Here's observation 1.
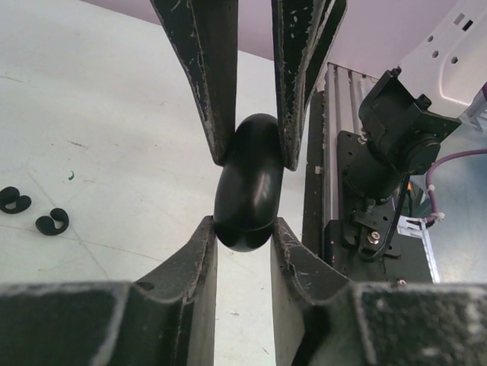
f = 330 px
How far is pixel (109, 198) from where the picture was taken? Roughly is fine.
Roughly 0.34 meters.
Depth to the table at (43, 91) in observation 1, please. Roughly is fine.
Roughly 0.41 meters.
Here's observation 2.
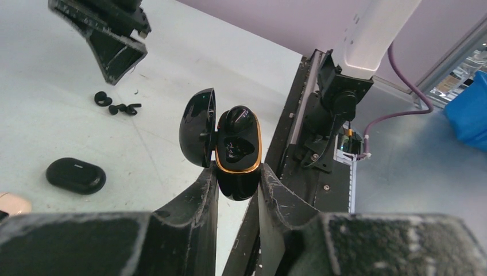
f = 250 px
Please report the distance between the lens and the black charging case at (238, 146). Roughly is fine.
Roughly 0.12 meters.
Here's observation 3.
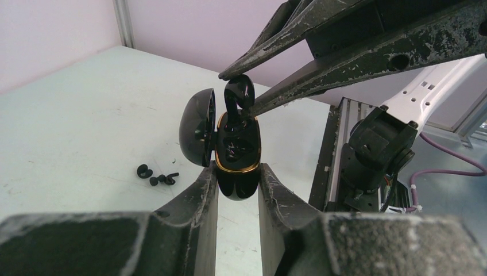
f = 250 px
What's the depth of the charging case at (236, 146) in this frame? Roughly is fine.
Roughly 0.12 meters.
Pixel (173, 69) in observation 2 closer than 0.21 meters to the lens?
No.
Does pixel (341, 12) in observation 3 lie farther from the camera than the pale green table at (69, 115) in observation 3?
No.
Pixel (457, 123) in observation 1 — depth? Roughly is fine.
Roughly 0.30 meters.
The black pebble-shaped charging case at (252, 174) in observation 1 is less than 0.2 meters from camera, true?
Yes.
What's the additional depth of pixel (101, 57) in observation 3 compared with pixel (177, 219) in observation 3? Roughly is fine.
Roughly 0.66 meters.
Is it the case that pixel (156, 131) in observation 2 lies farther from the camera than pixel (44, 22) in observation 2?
No.
